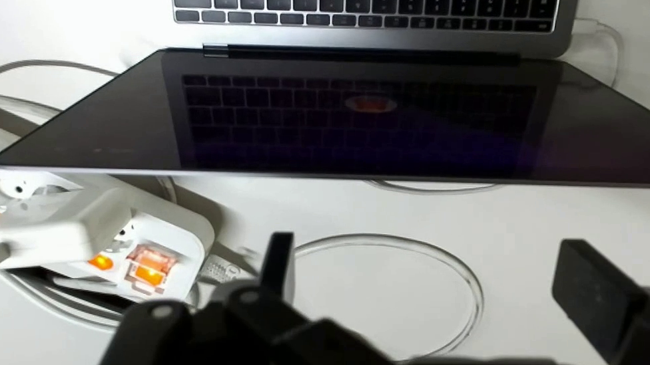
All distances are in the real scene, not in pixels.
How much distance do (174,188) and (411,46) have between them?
0.228 meters

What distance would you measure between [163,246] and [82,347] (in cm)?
19.0

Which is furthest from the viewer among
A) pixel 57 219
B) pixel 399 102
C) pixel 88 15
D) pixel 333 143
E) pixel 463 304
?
pixel 463 304

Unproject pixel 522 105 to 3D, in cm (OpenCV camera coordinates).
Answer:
(10.8, -4.2, 26.7)

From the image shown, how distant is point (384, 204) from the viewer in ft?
1.379

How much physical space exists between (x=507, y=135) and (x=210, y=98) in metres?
0.153

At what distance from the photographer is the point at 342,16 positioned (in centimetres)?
36.1

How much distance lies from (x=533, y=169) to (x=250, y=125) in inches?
4.86

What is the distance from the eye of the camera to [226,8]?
1.188 feet

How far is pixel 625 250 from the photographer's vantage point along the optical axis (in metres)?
0.432

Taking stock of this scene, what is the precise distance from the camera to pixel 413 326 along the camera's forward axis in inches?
18.34

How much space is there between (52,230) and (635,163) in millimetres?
312

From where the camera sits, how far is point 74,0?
369 millimetres

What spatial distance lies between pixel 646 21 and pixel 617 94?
0.391 feet

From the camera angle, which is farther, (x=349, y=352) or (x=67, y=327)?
(x=67, y=327)

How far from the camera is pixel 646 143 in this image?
217 mm

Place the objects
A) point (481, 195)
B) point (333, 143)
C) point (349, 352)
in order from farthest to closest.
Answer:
point (481, 195)
point (333, 143)
point (349, 352)

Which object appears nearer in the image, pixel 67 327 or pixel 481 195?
pixel 481 195

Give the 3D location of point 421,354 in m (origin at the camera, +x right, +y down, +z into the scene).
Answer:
(0.097, 0.172, 0.479)

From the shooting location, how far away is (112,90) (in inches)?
10.77

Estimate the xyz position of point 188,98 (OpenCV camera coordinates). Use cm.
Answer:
(-7.3, -4.5, 26.5)

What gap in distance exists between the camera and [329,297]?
0.456 m

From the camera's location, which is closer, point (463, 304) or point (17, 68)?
point (17, 68)
